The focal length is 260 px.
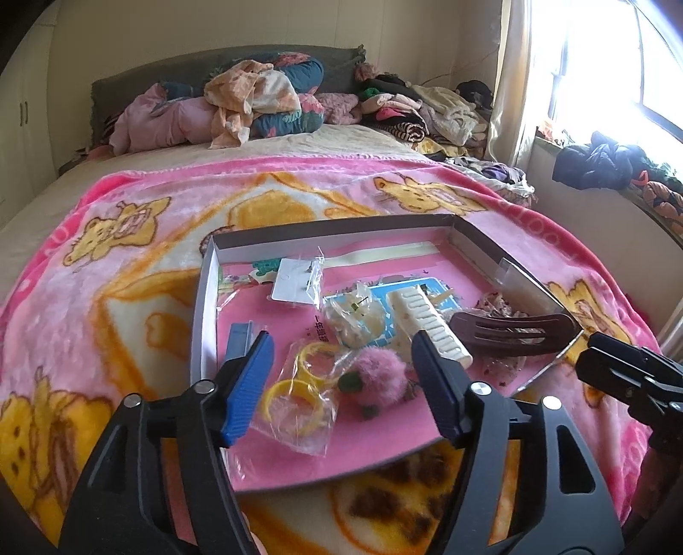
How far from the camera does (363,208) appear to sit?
0.421 meters

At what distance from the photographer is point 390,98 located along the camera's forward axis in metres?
1.328

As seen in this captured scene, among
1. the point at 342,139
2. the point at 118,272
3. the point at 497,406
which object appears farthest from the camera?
the point at 342,139

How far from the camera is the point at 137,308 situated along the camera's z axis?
0.630ft

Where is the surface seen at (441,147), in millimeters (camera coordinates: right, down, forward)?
(633, -786, 1438)

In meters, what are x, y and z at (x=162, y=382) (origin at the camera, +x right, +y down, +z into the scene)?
(-0.129, 0.080, 0.146)

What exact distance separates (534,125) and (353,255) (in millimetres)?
1879

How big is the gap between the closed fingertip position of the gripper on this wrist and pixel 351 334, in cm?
4.7

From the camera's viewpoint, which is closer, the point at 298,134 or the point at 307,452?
the point at 307,452

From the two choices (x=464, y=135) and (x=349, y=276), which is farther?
(x=464, y=135)

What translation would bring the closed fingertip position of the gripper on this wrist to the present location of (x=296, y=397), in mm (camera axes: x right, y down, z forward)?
(-26, 39, 11)

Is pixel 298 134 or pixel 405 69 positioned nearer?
pixel 298 134

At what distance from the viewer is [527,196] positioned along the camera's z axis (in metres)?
1.077

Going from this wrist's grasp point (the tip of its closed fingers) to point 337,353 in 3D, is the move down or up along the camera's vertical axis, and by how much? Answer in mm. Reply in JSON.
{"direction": "down", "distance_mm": 20}

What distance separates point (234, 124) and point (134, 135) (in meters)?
0.625

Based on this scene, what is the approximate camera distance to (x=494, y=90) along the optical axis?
4.535 feet

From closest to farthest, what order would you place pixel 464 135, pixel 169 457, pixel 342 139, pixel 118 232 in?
pixel 169 457
pixel 118 232
pixel 342 139
pixel 464 135

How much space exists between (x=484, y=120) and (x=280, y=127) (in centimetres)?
140.2

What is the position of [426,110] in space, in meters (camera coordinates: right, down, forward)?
(0.547, -1.028, 1.389)

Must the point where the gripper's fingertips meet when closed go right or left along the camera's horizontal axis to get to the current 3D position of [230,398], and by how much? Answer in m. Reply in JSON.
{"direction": "left", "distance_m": 0.034}

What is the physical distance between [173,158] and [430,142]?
139.5 centimetres

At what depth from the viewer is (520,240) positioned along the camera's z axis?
0.377m

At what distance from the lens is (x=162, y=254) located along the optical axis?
0.266m

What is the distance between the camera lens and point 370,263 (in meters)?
0.280

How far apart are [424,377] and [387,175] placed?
50.3 cm

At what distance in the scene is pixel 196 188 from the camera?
0.416 m

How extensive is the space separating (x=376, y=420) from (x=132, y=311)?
0.229 m
